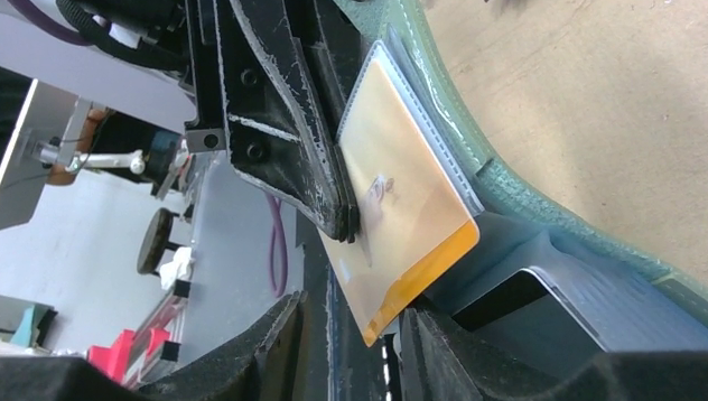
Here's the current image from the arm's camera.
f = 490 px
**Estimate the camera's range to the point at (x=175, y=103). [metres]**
about 1.033 m

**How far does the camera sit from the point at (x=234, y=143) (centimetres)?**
about 19.7 cm

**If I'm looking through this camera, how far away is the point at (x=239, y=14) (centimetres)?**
about 16.3 cm

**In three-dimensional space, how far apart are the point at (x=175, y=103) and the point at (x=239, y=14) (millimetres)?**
about 945 mm

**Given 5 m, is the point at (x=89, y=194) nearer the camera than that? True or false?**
true

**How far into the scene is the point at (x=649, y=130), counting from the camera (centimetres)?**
about 22.4 cm

